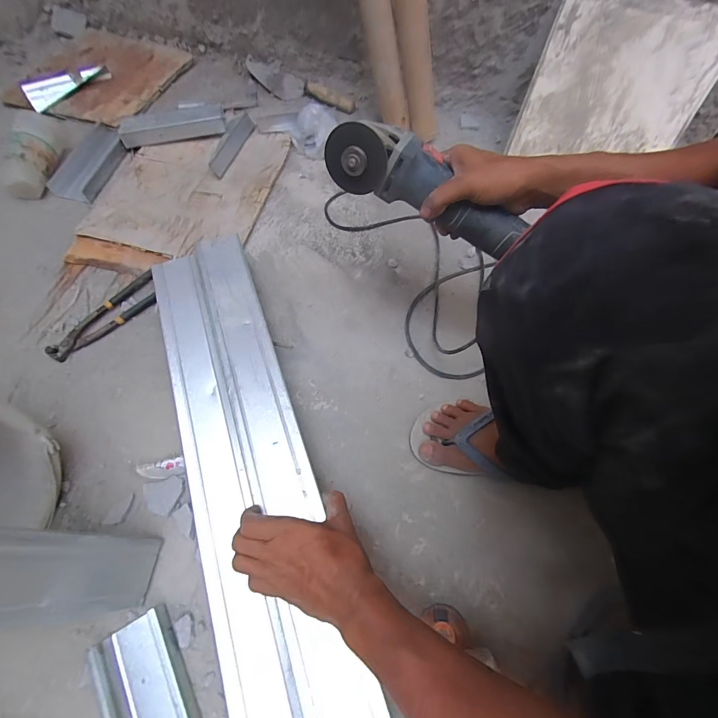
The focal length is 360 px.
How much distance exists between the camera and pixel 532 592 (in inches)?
19.42

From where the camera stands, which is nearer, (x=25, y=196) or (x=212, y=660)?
(x=212, y=660)

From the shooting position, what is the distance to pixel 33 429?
460mm

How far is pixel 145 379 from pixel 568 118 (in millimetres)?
952

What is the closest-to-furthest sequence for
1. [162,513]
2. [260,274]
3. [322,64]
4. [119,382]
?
[162,513] < [119,382] < [260,274] < [322,64]

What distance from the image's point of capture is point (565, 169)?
361 millimetres

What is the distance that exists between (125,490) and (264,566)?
0.270 metres

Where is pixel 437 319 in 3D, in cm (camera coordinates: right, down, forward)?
(13.9, -7.0, 64.1)

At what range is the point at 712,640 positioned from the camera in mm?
237

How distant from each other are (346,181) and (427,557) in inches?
19.32

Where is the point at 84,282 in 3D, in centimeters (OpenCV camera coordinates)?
(-49.2, -13.9, 65.4)

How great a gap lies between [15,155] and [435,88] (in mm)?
912

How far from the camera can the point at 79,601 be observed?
1.256 ft

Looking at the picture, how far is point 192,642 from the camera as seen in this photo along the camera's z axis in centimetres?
44.7

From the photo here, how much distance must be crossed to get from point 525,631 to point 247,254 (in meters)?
0.731

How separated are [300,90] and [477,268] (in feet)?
2.212

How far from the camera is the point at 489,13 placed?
0.728 meters

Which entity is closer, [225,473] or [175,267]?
[225,473]

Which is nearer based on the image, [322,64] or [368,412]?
[368,412]

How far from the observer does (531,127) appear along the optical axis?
0.766m

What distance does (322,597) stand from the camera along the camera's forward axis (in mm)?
350

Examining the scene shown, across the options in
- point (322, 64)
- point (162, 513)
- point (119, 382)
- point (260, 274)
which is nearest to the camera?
point (162, 513)

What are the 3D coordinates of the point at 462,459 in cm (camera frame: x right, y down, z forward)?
(14.8, 14.2, 52.1)
